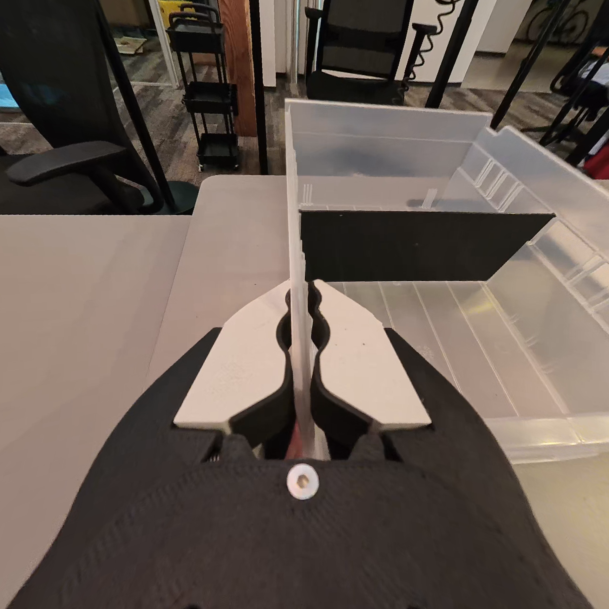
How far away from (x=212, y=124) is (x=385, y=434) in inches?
116.36

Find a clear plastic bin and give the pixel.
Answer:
(428, 346)

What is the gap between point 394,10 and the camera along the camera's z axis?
133.1 cm

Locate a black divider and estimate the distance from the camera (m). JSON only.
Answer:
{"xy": [412, 245], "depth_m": 0.209}

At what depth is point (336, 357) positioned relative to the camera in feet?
0.266

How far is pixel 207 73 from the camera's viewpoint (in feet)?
11.067

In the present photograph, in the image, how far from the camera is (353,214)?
180 mm

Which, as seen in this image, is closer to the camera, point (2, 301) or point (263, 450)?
point (263, 450)

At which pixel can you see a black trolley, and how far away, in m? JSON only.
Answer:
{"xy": [214, 99], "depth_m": 1.586}

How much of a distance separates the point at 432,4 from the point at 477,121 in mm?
4482

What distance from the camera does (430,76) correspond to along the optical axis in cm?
358.9

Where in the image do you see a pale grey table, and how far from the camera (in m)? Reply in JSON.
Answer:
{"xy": [82, 329], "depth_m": 0.255}

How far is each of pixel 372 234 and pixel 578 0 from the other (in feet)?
22.381

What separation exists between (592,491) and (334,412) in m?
0.202

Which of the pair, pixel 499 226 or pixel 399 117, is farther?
pixel 399 117

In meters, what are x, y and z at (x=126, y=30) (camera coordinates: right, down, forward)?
(-2.764, -4.242, 3.958)

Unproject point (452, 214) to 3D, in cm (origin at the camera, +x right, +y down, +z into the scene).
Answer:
(10.8, -6.5, 18.5)

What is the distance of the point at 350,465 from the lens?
0.051m

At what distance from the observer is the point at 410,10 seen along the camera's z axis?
1.328m

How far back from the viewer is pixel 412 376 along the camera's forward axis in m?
0.075

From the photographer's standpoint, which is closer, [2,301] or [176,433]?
[176,433]
